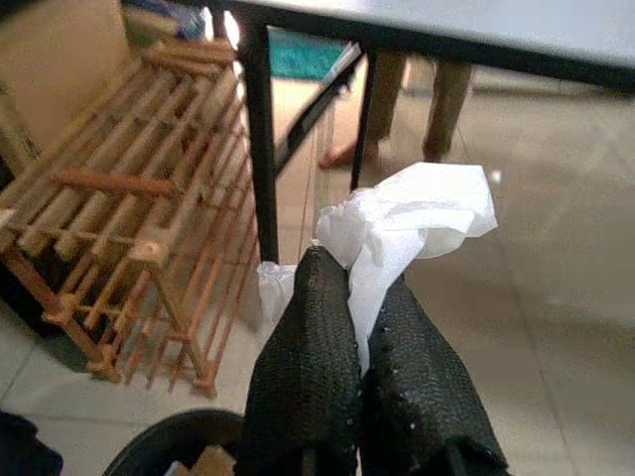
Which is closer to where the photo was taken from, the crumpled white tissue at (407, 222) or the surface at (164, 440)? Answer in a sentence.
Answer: The crumpled white tissue at (407, 222) sits closer.
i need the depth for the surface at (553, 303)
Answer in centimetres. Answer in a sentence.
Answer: It's about 90.4 cm away.
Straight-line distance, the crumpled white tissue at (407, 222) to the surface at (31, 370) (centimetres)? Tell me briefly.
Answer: Estimated: 97.3 cm.
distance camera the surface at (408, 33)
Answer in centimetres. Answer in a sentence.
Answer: I'd say 29.5 cm.
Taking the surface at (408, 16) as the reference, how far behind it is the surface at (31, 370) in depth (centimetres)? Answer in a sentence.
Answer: It's 50.1 cm farther away.
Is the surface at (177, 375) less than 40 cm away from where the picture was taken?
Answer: No.
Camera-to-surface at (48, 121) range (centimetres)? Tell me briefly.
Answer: Approximately 62.5 cm.
